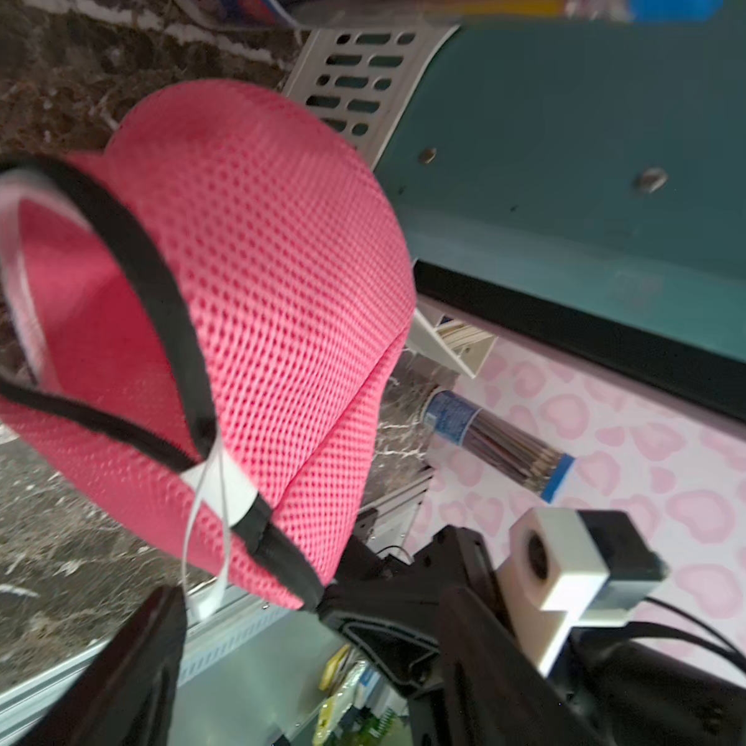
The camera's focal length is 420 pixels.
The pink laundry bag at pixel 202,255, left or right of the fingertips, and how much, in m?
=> left 0.026
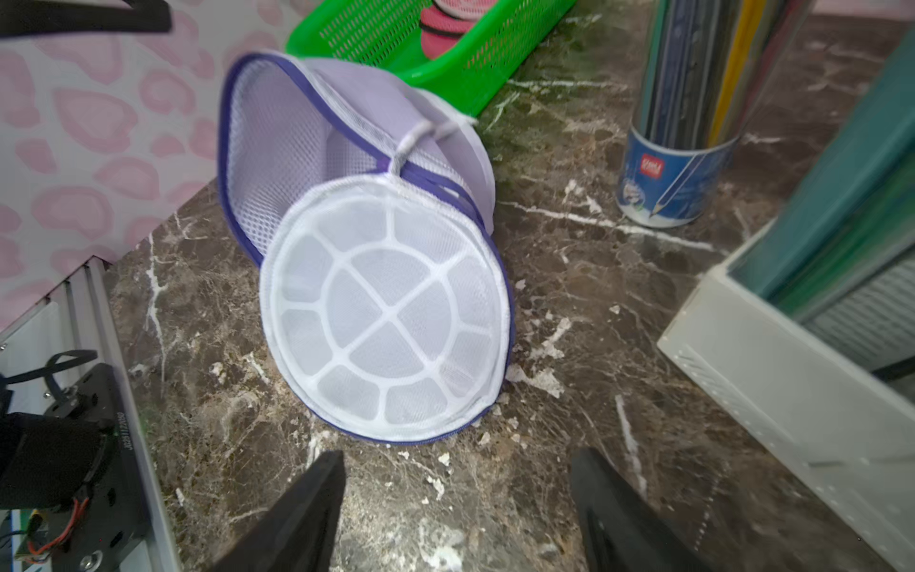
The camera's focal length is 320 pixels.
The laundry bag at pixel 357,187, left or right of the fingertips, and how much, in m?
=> left 0.058
